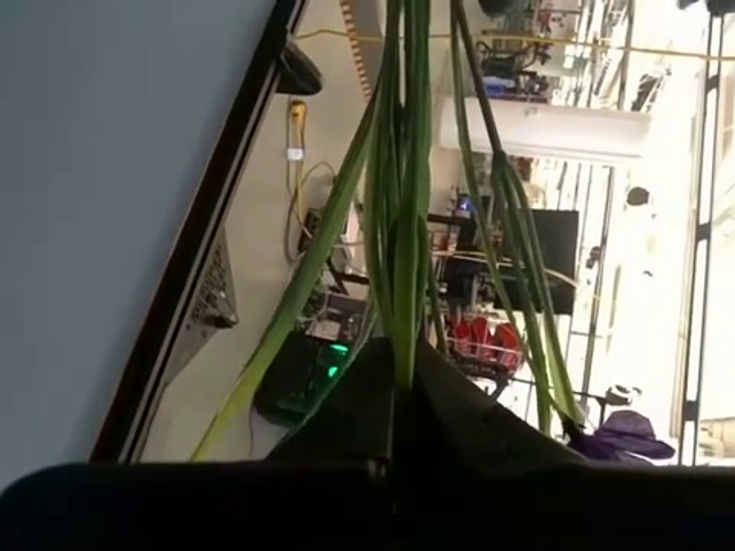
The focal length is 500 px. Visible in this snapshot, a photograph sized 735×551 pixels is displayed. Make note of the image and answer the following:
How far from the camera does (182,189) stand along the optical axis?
1.153ft

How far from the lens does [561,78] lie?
381.1cm

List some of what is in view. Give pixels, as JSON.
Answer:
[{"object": "stems", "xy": [401, 182]}]

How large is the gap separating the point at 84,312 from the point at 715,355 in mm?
3691

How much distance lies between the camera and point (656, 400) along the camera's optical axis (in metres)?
3.27

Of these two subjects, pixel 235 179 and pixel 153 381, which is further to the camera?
pixel 235 179

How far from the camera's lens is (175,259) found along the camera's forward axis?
1.159 feet

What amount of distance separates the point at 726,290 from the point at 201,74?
12.096 ft

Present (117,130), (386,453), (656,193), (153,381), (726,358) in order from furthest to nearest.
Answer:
(656,193), (726,358), (153,381), (117,130), (386,453)

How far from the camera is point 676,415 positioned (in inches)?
127.34

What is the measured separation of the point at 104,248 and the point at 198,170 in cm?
10.3

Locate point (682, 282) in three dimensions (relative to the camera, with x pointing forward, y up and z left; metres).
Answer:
(3.340, -0.046, -2.092)

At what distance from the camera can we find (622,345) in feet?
11.17

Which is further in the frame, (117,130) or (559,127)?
(559,127)

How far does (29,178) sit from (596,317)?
3.68m

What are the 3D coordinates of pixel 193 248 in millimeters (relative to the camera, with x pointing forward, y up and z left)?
(355, 20, 127)

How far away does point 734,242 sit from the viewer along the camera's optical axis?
319.8 cm

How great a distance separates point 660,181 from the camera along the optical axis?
3.50 meters
